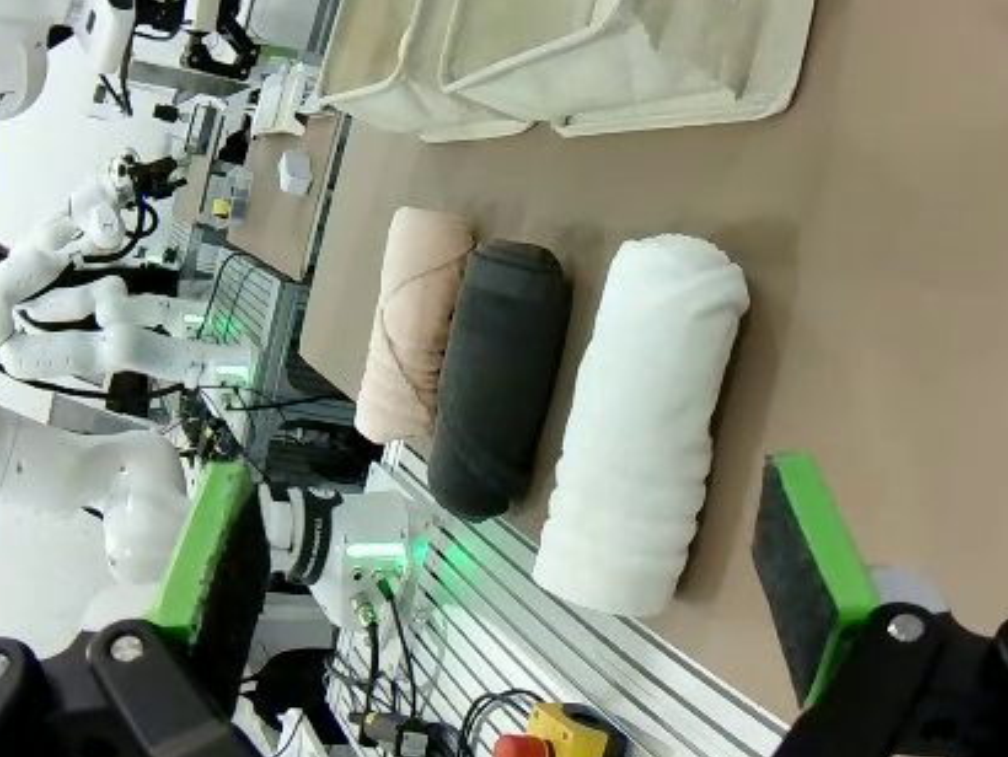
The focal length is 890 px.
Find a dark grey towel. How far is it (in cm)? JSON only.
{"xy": [497, 374], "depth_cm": 63.3}
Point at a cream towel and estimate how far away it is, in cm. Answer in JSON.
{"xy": [409, 318], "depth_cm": 79.7}
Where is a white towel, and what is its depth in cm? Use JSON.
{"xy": [647, 416], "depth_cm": 47.0}
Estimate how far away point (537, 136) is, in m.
0.789
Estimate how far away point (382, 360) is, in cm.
80.4
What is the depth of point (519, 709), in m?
0.839
